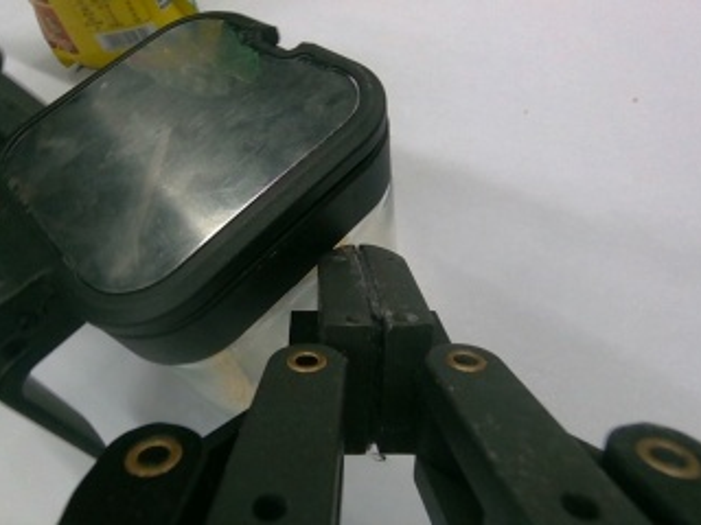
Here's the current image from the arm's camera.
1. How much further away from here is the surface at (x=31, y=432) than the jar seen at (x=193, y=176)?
5.2 cm.
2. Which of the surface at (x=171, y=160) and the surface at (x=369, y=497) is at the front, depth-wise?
The surface at (x=171, y=160).
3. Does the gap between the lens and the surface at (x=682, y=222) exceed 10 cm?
Yep.
